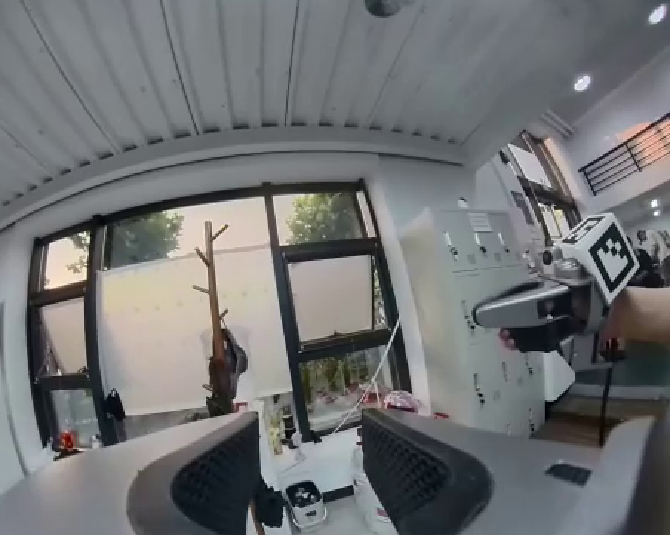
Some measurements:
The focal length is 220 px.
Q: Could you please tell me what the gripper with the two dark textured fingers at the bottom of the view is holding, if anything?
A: The gripper is not holding anything; its fingers are open and empty.
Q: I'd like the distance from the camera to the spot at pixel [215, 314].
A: 2.4 feet.
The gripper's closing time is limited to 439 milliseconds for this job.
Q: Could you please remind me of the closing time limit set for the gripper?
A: 439 milliseconds
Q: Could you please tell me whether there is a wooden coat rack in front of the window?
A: Yes, there is.
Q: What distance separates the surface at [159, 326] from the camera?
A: 4.6 feet.
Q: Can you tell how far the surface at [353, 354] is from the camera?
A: 6.0 feet.
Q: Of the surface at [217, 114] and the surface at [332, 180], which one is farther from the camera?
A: The surface at [332, 180].
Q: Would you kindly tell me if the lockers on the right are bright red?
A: No, they are white.
